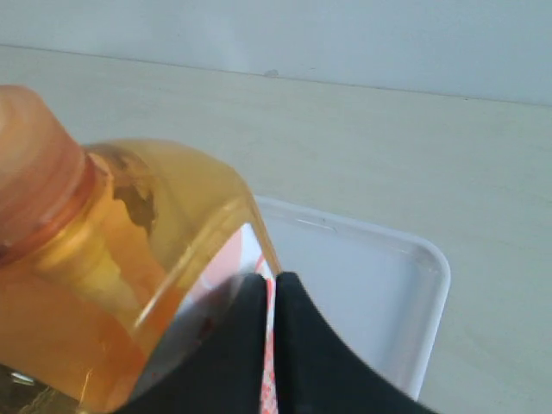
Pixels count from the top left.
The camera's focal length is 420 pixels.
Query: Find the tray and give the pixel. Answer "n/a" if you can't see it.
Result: <379, 285>
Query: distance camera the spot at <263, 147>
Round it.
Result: 44 cm.
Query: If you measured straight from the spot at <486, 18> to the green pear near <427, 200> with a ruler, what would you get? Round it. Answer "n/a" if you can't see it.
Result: n/a
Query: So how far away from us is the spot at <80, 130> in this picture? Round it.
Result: 54 cm.
